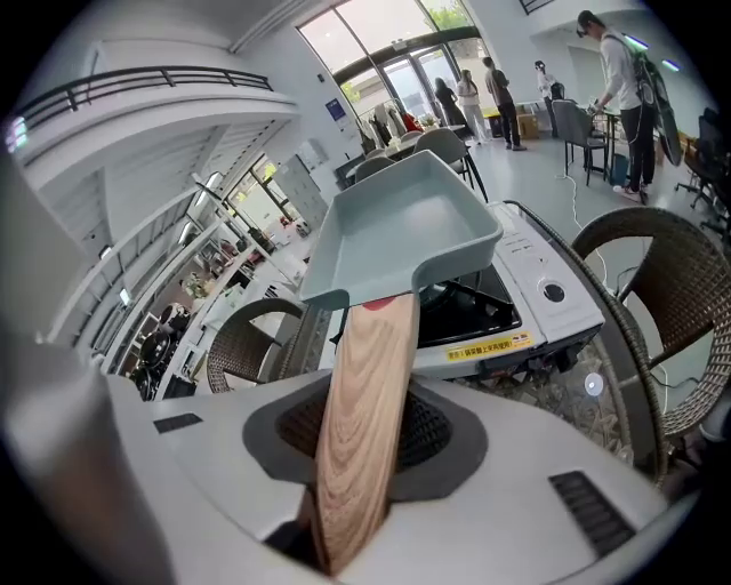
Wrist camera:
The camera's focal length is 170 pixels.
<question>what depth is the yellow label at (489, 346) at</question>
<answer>Around 0.14 m.</answer>
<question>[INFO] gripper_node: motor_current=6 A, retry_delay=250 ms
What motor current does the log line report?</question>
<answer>The log line reports a motor current of 6 A.</answer>
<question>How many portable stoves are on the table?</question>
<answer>There is one portable stove.</answer>
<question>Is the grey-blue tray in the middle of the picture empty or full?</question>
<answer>Empty</answer>
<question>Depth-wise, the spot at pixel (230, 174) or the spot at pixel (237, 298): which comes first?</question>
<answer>The spot at pixel (237, 298).</answer>
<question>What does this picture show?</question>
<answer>A wide-angle view of a bright indoor space with a grey-blue tray held above a portable stove on a table, wicker chairs on either side, and people standing in the background.</answer>
